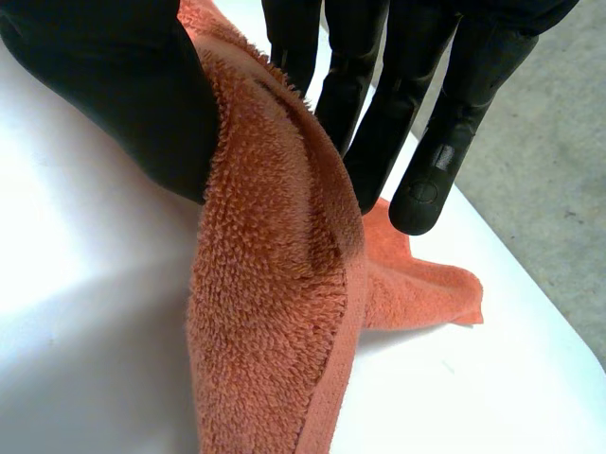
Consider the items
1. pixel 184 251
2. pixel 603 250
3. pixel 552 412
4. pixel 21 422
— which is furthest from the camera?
pixel 603 250

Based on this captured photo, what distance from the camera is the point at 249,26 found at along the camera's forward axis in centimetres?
50.5

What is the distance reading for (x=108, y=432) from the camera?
0.543 ft

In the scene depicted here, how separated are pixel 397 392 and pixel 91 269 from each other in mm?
226

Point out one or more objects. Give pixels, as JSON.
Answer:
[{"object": "towel", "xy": [276, 312]}]

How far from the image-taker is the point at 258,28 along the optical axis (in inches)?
20.57

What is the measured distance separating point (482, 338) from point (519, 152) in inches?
13.70

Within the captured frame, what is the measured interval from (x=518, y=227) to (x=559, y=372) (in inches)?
9.53

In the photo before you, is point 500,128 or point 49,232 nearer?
point 49,232

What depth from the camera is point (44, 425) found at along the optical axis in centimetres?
15.5

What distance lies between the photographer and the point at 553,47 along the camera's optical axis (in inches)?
21.29

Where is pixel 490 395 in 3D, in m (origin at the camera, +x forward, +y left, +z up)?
(0.347, -0.180, -0.162)

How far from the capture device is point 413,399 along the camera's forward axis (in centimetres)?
28.5

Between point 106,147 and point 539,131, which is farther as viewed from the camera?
point 539,131

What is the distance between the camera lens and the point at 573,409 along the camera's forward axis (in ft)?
1.431

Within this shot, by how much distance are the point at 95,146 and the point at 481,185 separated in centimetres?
60.0

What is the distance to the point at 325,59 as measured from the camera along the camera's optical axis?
627 millimetres

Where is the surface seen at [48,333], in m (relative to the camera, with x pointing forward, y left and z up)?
(0.174, 0.119, -0.052)
